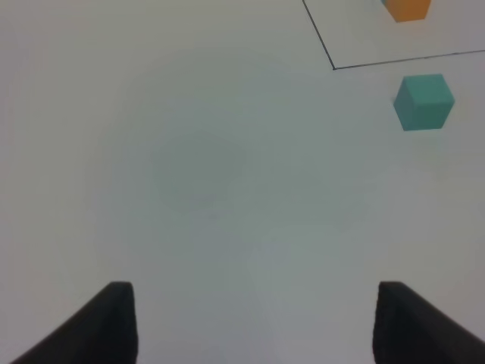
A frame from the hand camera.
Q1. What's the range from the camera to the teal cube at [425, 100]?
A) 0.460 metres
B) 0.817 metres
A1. A

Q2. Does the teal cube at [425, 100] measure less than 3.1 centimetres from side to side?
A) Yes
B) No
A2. B

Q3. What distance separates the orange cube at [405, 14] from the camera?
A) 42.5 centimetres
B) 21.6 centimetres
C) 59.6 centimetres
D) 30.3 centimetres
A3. C

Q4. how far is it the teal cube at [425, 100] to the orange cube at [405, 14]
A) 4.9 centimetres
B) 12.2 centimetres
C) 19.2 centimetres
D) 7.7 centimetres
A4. C

